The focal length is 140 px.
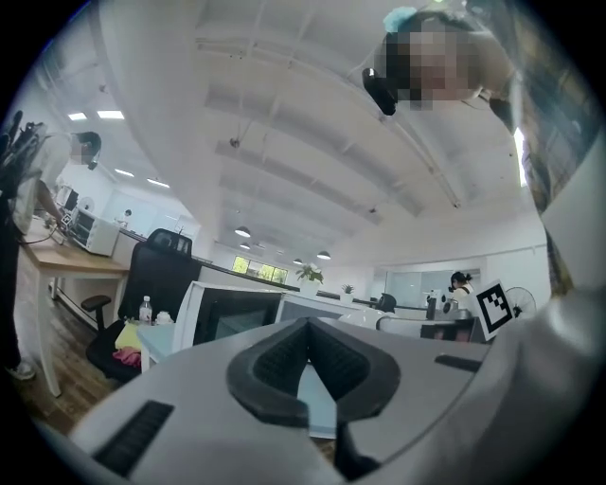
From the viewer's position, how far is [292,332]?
0.278 feet

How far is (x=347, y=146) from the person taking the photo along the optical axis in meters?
2.279

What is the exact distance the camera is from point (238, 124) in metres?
2.133

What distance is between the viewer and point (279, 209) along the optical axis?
15.248ft

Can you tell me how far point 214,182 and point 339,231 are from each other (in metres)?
4.530

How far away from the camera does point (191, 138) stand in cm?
202.8

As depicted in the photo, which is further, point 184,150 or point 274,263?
point 274,263

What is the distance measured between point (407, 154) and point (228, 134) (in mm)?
3543

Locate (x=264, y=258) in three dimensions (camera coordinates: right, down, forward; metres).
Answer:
(-1.663, 0.618, 5.842)

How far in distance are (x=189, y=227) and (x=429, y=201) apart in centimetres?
706.1

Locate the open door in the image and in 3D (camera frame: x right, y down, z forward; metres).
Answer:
(237,318), at (-0.164, 0.185, 0.307)

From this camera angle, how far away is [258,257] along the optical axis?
5.787 metres

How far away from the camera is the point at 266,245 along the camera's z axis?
19.156 feet

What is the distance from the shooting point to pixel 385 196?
3.147 meters

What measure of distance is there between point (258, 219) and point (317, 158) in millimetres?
3339

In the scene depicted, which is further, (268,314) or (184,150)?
(184,150)

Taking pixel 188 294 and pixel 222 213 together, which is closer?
pixel 188 294

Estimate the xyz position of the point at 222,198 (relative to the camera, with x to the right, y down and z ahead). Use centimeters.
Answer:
(-286.5, -157.2, 445.1)
